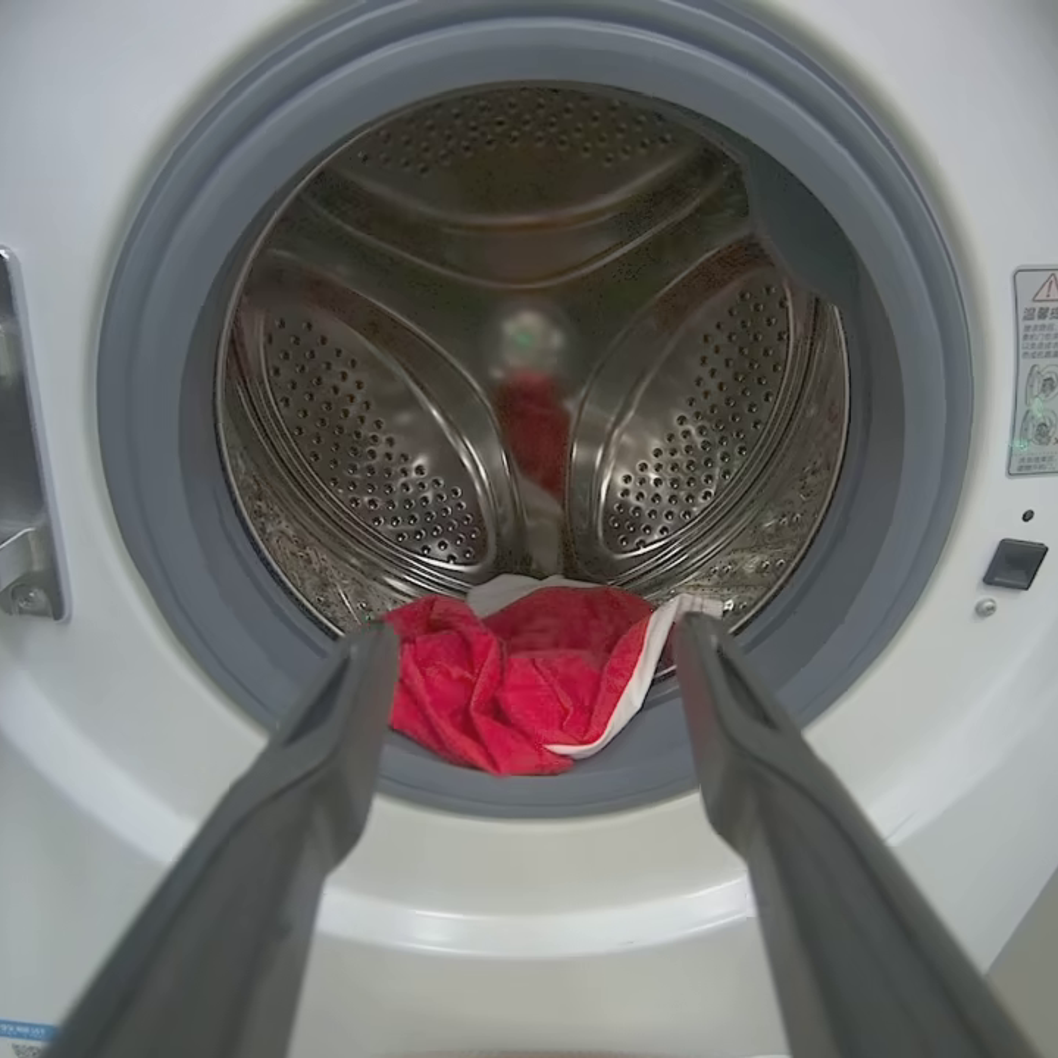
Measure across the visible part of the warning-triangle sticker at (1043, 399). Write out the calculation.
Actual size ≈ 8.1 cm
Edge pixels: (1040, 475), (1050, 268)
Size in the image = √((1050 - 1040)² + (475 - 268)²) = 207 px
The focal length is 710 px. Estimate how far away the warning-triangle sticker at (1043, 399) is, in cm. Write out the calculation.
Depth = focal length · actual size / size in the image = 710 · 8.1 / 207 = 27.8 cm
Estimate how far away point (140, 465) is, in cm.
26.5
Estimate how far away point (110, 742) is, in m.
0.319
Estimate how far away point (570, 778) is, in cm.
34.8
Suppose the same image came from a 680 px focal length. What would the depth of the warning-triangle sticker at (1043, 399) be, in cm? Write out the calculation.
Depth = focal length · actual size / size in the image = 680 · 8.1 / 207 = 26.6 cm
